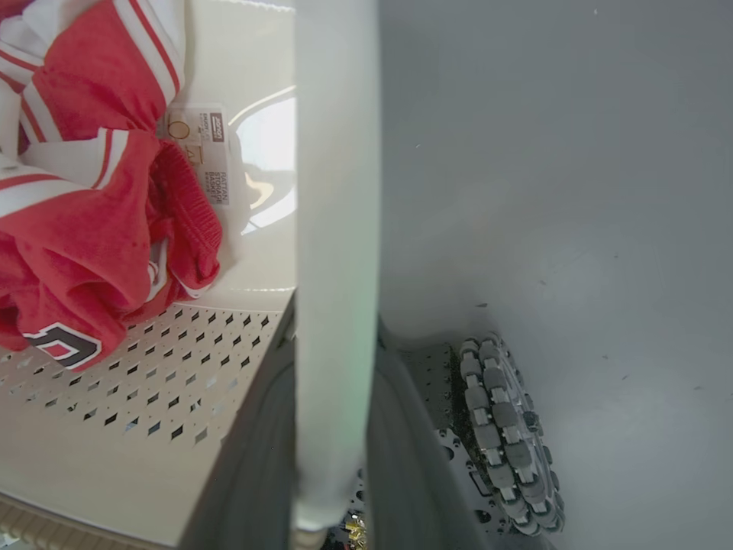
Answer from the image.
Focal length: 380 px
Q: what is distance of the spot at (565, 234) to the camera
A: ~44.1 centimeters.
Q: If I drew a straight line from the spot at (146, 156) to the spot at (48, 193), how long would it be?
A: ~5.3 centimeters.
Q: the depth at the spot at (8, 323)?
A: ~16.6 centimeters.
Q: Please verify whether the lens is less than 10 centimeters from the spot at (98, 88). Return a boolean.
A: False
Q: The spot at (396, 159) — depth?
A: ~42.5 centimeters.
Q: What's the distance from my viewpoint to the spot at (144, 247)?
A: ~18.4 centimeters.
